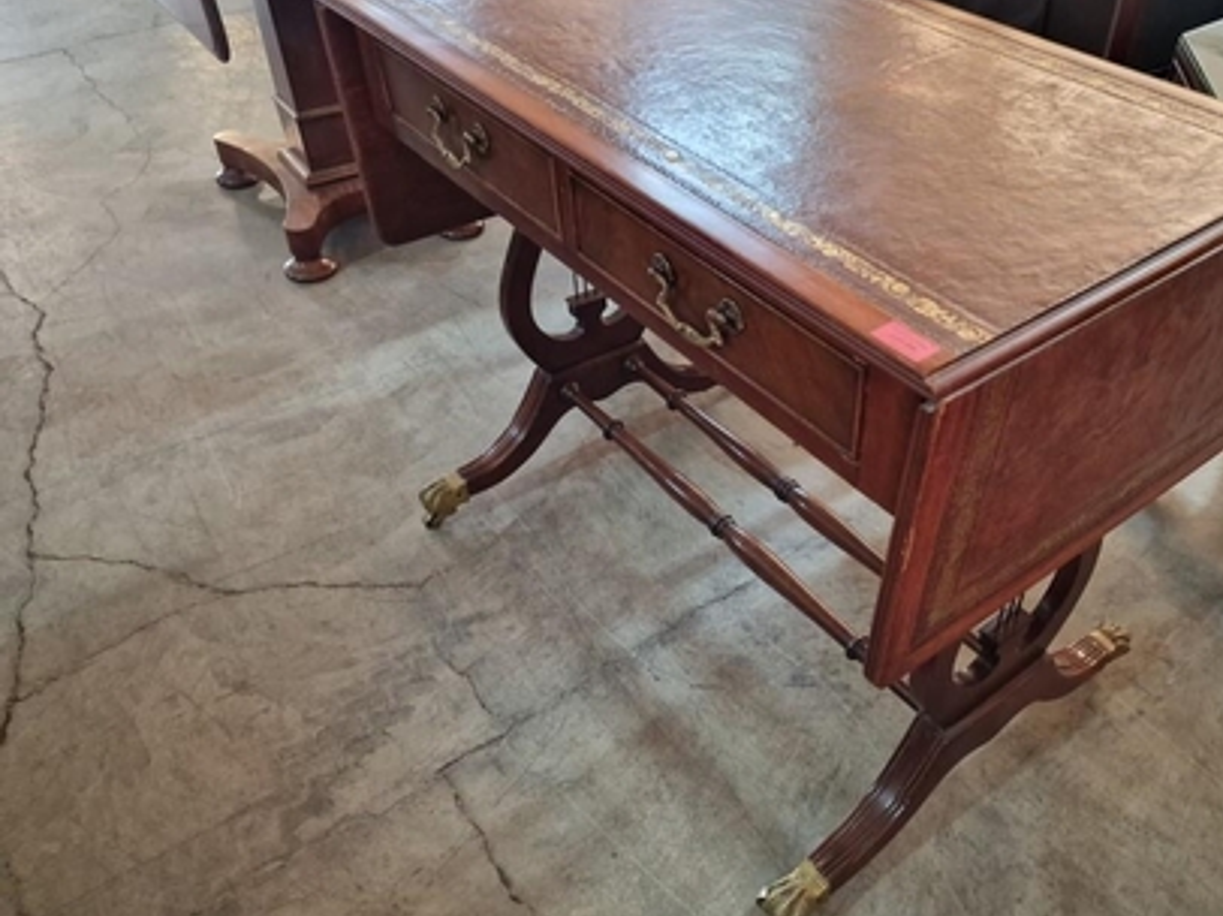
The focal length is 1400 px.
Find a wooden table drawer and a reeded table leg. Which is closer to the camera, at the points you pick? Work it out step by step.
Wooden table drawer: pixel (700, 308), depth: about 117.6 cm
Reeded table leg: pixel (953, 727), depth: about 150.1 cm
Comparison: 117.6 < 150.1
Closer to the camera: wooden table drawer
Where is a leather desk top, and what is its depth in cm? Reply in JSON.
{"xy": [844, 131], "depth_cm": 124.2}
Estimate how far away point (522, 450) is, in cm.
194.8
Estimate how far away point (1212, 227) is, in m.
1.130
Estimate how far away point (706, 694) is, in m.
1.714
